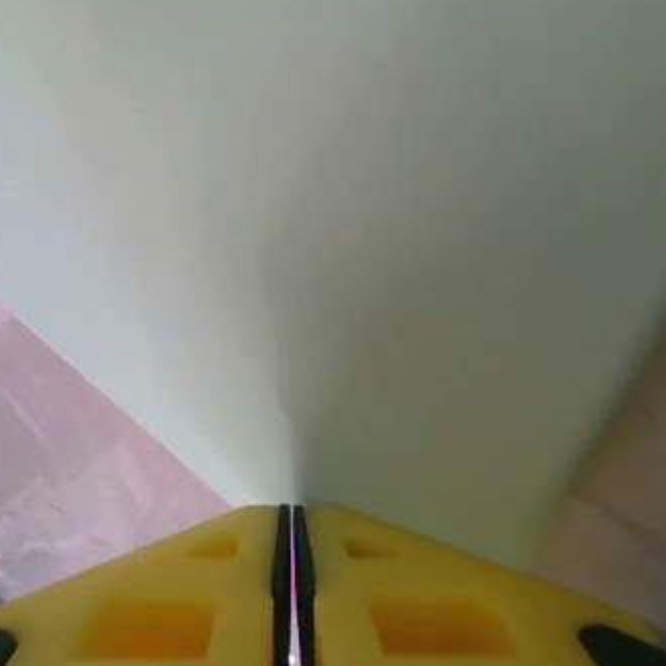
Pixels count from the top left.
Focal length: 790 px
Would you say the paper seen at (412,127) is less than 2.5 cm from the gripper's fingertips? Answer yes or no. No.
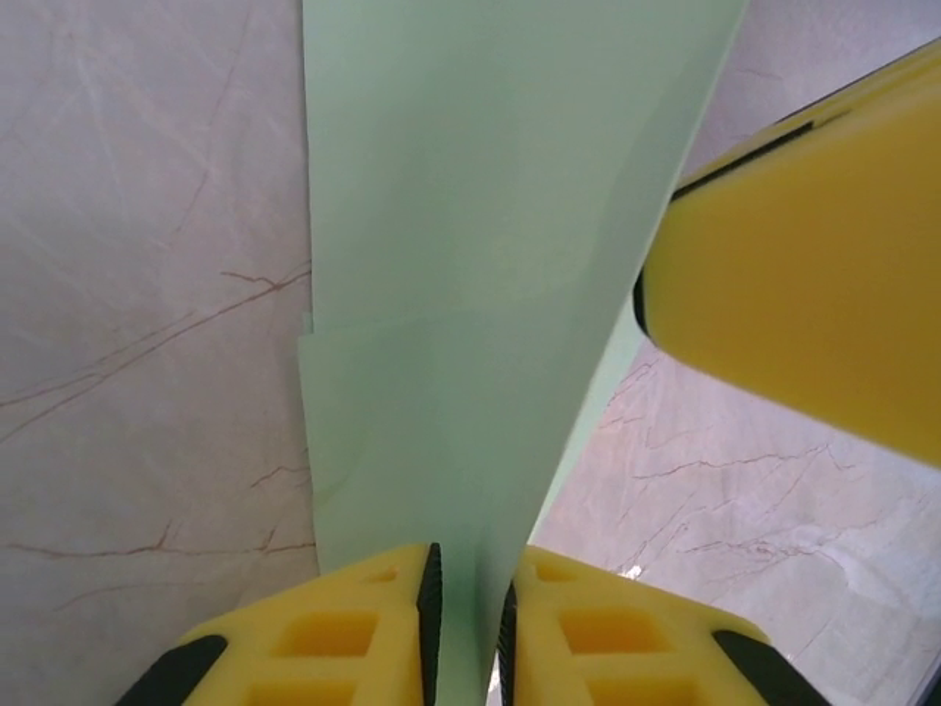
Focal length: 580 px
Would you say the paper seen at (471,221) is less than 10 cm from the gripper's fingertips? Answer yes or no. Yes.
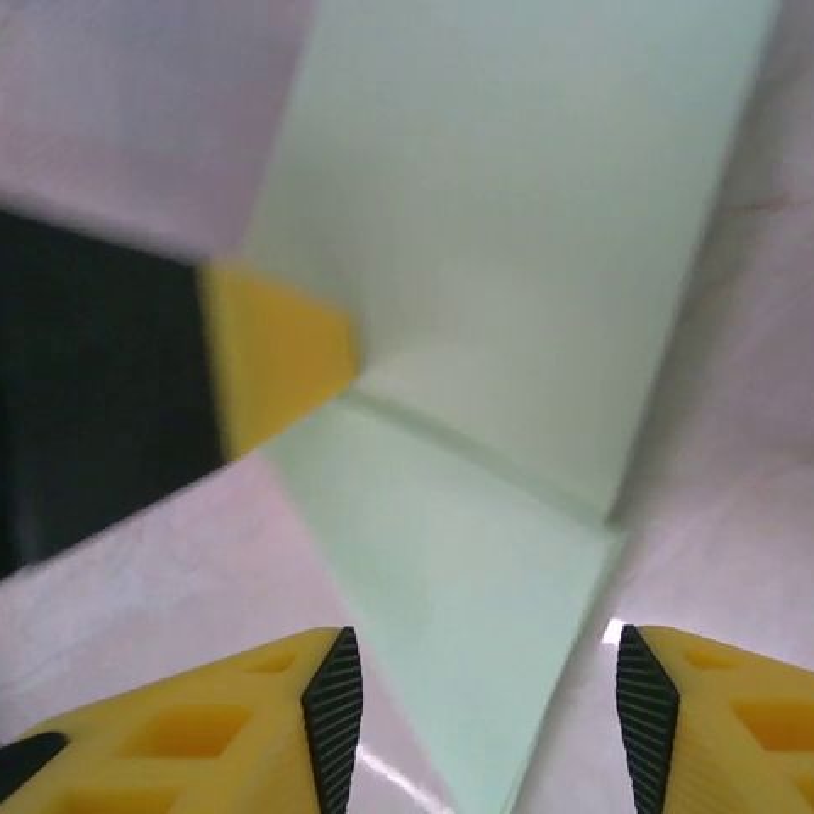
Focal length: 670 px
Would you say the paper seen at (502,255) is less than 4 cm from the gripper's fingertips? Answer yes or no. No.
